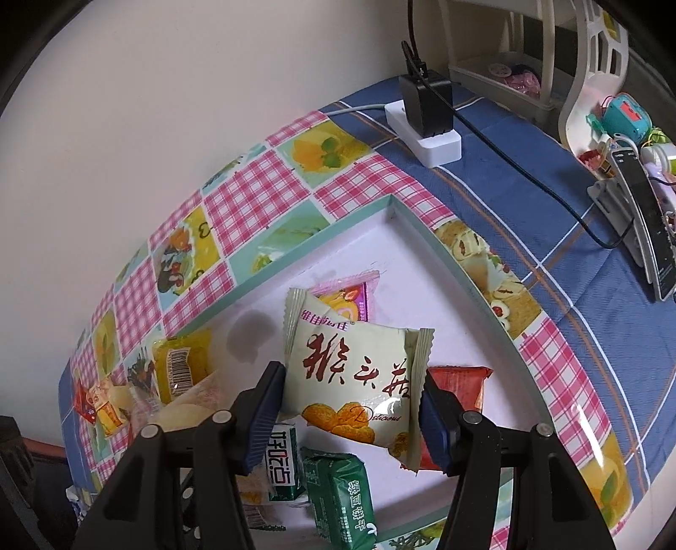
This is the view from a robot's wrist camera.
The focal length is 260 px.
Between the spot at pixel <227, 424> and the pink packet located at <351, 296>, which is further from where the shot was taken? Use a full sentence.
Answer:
From the camera's viewpoint, the farther of the pink packet located at <351, 296> and the spot at pixel <227, 424> is the pink packet located at <351, 296>.
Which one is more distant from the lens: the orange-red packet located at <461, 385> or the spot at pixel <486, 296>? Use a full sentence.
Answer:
Of the orange-red packet located at <461, 385> and the spot at pixel <486, 296>, the one with the larger depth is the spot at pixel <486, 296>.
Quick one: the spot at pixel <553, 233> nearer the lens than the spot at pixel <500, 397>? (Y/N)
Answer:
N
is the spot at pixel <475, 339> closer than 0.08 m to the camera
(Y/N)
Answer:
N
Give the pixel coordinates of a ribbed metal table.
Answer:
I can't spot any ribbed metal table.
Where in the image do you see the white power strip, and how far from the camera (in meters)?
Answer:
<441, 149>, 0.218 m
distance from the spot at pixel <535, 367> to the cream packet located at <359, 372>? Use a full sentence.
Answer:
The actual distance between the spot at pixel <535, 367> and the cream packet located at <359, 372> is close to 0.141 m.
